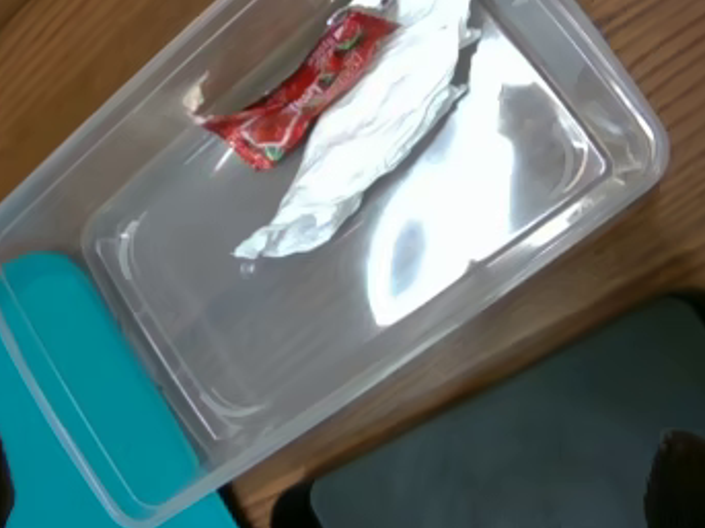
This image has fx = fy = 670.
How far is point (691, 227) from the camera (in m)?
0.353
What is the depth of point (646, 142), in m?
0.352
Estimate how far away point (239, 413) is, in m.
0.424
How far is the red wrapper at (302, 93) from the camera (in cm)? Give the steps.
Actual span ≈ 12.1 cm
Opposite edges: (233, 147), (395, 24)
Span in pixels = sqrt((395 - 233)^2 + (147 - 24)^2) = 203 px
Distance = focal length * actual span / span in pixels = 670 * 12.1 / 203 = 39.9 cm
